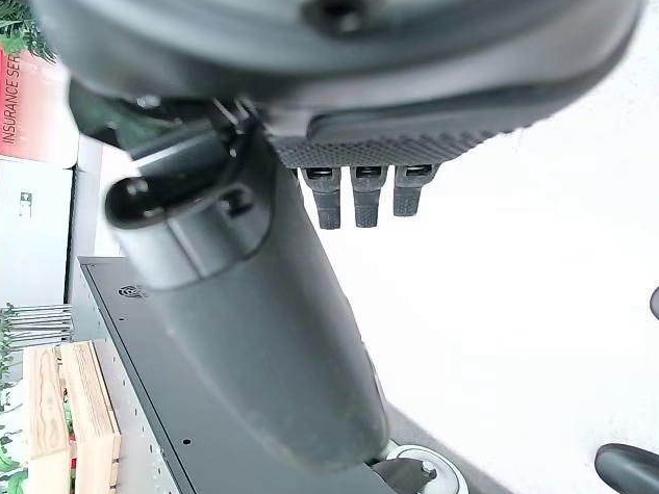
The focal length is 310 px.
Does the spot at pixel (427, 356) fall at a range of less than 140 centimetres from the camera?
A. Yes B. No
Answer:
A
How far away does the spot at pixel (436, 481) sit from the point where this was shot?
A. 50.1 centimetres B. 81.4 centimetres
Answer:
A
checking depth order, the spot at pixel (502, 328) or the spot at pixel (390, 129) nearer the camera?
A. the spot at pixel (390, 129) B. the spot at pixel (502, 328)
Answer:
A
